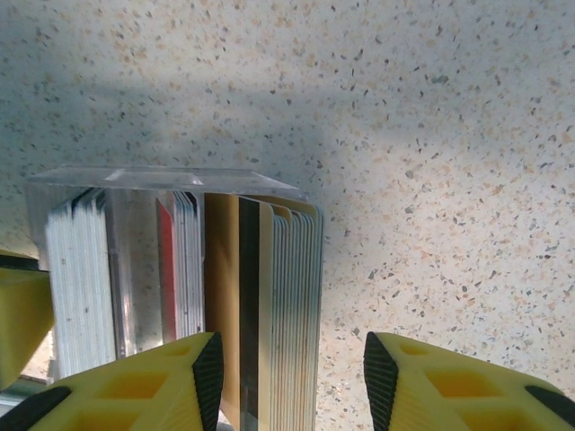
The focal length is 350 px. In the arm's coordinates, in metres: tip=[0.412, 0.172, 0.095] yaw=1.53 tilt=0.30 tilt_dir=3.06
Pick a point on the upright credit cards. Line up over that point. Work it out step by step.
Upright credit cards: at (269, 269)
Where the gripper would land: (293, 335)
Error right in the picture ≈ -0.006 m
Error up in the picture ≈ 0.020 m
Picture right, in the arm's axes = (cos(yaw), sin(yaw)) = (cos(1.53), sin(1.53)) = (0.041, 0.999)
Picture up, in the arm's axes = (-sin(yaw), cos(yaw)) = (-0.999, 0.041)
Move = error right × picture right + error up × picture up = -0.006 × (0.041, 0.999) + 0.020 × (-0.999, 0.041) = (-0.020, -0.005) m
Target = tip + move = (0.412, 0.172) + (-0.020, -0.005) = (0.392, 0.167) m
Length of the move = √((-0.020)² + (-0.005)²) = 0.021 m
Lined up before moving (within 0.02 m)? 0.021 ≥ 0.02, so no
